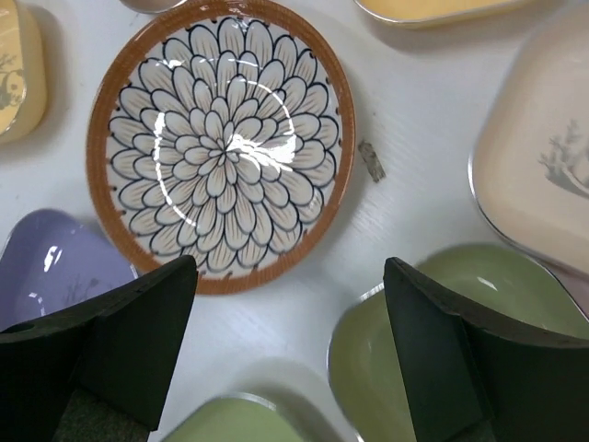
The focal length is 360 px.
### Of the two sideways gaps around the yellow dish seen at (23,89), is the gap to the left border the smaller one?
Yes.

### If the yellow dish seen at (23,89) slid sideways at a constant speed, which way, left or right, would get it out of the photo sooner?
Left.

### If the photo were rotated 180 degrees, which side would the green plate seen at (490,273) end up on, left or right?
Left.

